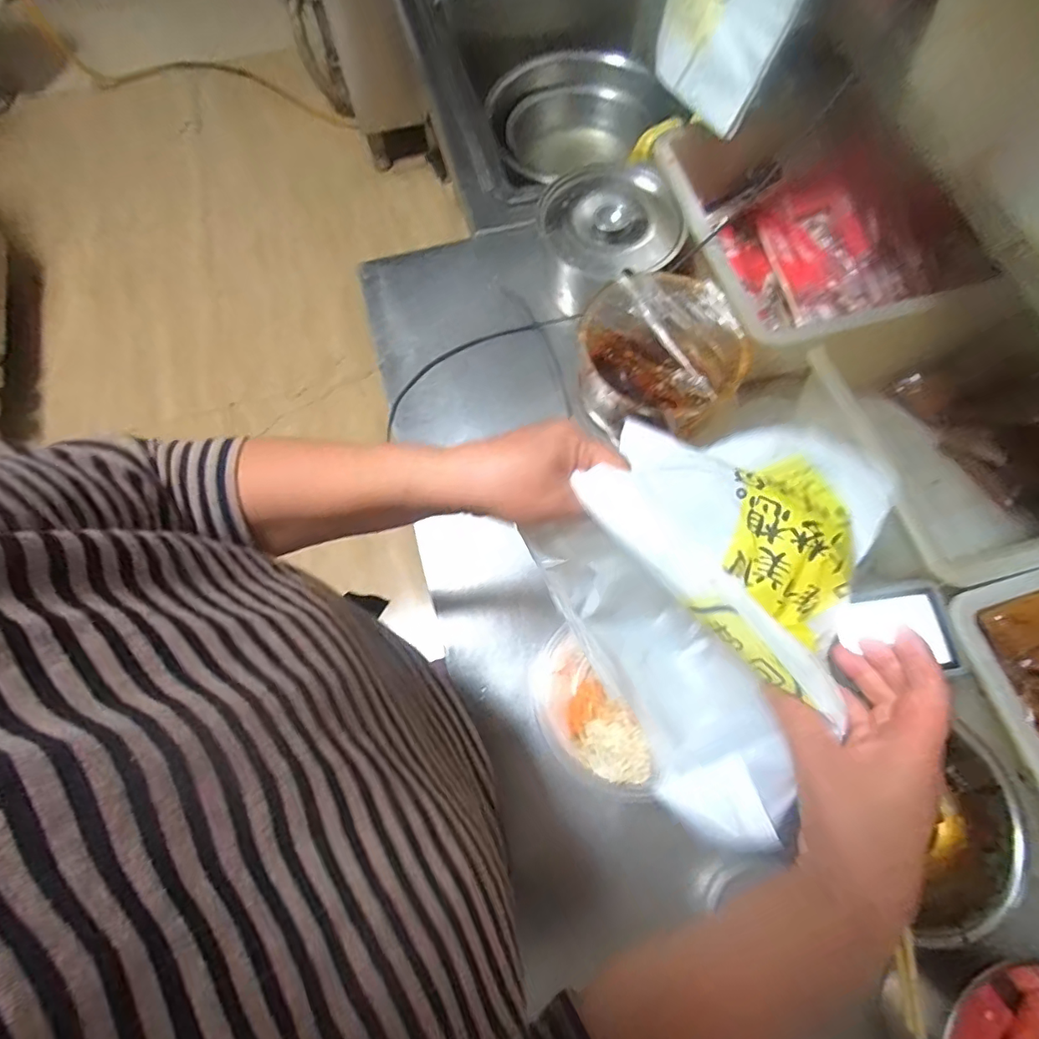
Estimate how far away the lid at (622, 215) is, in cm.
62.1
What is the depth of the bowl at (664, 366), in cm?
57.5
